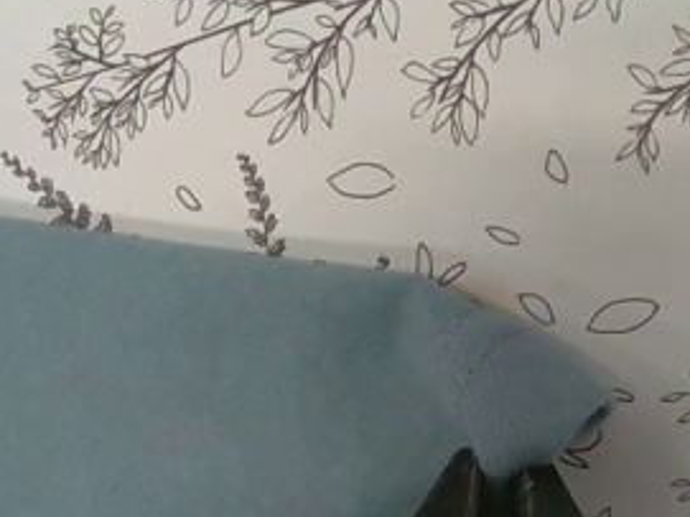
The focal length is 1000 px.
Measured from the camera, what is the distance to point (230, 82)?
6.51 inches

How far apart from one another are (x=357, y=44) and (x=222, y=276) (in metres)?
0.042

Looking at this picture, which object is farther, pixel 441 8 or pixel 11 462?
pixel 11 462

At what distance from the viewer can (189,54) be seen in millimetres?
168

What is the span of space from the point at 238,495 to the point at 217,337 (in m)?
0.026

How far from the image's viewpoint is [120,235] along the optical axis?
0.172 m

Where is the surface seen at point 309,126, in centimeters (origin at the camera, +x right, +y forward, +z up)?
(-0.5, 16.1, 2.0)

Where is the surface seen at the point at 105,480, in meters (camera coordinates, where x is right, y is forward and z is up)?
(-0.039, 0.172, -0.037)

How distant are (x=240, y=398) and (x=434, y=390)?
32 mm

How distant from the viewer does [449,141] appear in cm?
15.3

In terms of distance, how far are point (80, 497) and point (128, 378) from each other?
2.3 centimetres

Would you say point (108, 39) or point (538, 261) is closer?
point (538, 261)

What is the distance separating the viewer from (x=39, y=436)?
0.176 m

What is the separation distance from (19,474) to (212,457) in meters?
0.036

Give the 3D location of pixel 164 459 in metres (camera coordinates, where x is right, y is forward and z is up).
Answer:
(-0.029, 0.168, -0.033)

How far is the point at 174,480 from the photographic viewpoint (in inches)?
6.60

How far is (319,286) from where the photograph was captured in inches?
6.26

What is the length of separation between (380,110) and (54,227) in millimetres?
59

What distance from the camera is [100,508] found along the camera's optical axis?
6.77 inches

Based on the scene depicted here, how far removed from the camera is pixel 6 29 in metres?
0.179

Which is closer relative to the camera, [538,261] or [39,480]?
[538,261]
